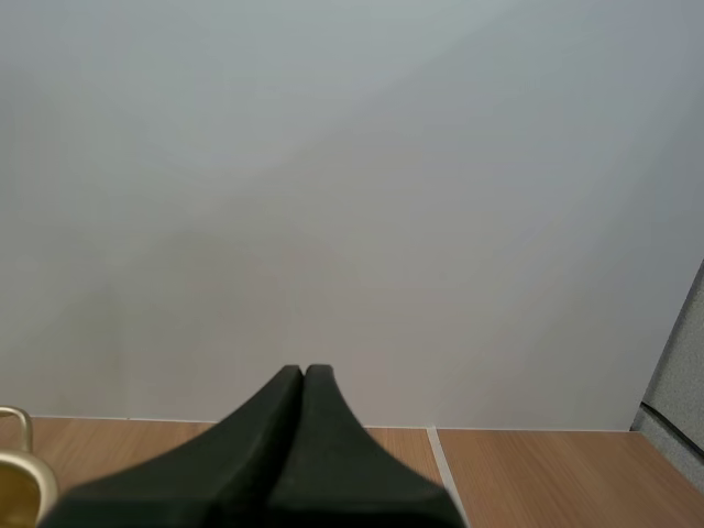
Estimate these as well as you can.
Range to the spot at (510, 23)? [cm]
about 34.3 centimeters
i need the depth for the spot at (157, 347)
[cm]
about 44.6 centimeters
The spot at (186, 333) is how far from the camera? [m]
about 0.442 meters
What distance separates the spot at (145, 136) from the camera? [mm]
about 364 millimeters
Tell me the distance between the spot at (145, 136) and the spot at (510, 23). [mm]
about 319 millimeters
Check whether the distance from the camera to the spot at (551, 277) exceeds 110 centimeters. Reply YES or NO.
NO
